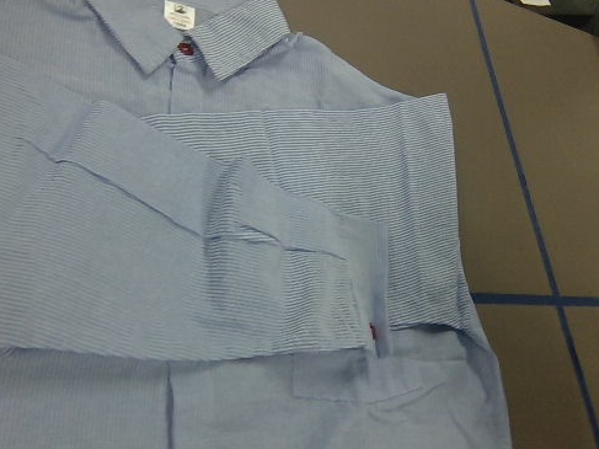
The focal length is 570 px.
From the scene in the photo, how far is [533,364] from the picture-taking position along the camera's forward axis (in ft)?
1.712

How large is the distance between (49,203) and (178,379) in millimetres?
134

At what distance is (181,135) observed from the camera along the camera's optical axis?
0.420m

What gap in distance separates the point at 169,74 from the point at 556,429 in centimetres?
44.2

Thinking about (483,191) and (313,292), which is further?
(483,191)

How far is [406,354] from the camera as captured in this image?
1.477 feet

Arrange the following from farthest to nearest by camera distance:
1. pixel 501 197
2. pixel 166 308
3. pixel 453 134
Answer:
pixel 501 197
pixel 453 134
pixel 166 308

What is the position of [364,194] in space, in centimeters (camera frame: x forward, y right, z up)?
(49.3, 5.6, 2.5)

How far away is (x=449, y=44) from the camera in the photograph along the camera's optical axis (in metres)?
0.648

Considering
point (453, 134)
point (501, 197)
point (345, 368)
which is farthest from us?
point (501, 197)

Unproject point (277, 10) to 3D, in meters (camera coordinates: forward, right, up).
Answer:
(0.508, -0.020, 0.192)

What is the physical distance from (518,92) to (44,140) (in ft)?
1.772

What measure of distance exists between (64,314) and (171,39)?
0.233 m

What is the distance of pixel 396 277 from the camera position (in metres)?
0.475

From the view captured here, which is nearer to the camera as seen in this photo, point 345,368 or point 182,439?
point 182,439

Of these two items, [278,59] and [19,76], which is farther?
[278,59]

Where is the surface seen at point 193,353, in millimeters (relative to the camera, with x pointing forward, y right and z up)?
(360, -67, -81)

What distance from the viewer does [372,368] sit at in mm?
428

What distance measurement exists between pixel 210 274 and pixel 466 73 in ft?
1.345

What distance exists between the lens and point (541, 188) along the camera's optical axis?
632 mm

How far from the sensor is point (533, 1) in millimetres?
867

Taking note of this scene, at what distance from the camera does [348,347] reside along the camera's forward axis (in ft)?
1.343

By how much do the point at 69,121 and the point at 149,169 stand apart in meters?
0.061
